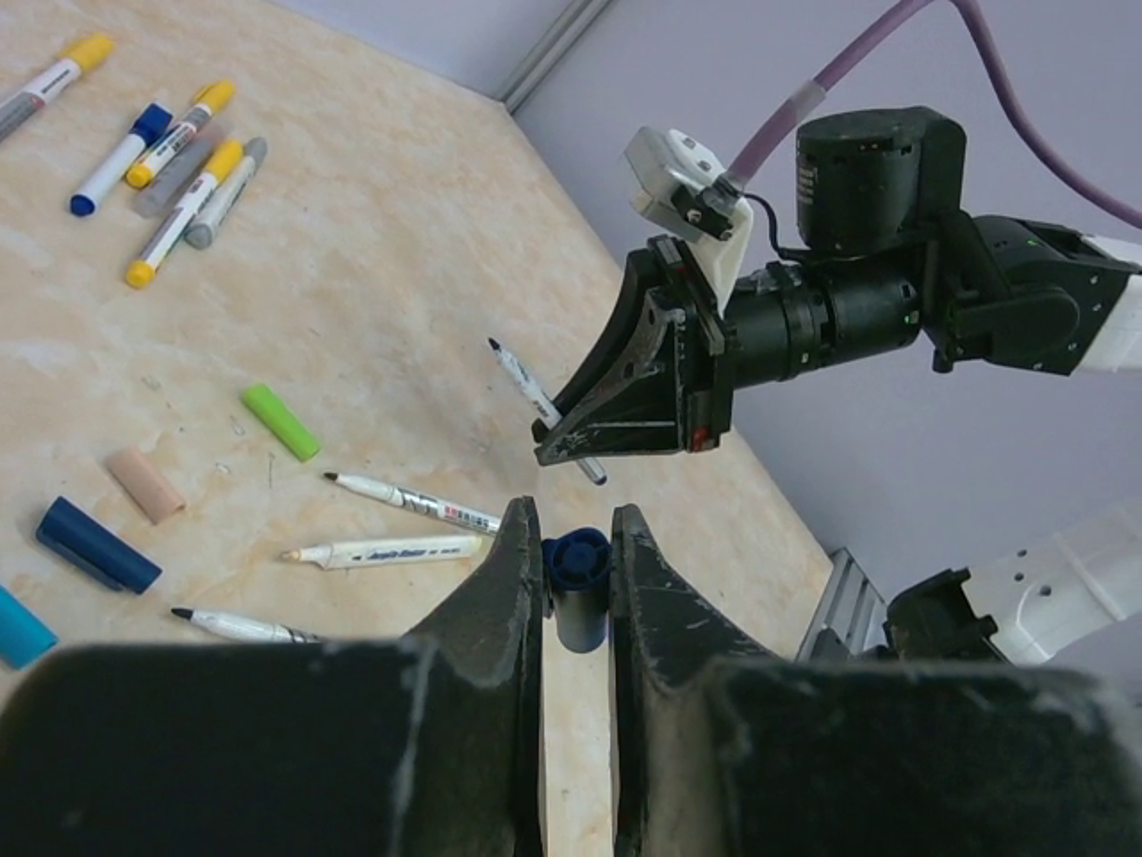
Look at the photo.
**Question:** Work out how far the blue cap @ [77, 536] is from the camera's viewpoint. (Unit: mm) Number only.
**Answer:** 231

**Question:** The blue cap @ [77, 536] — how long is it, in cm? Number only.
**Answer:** 3.9

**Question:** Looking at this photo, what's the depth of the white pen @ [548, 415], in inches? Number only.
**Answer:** 14.8

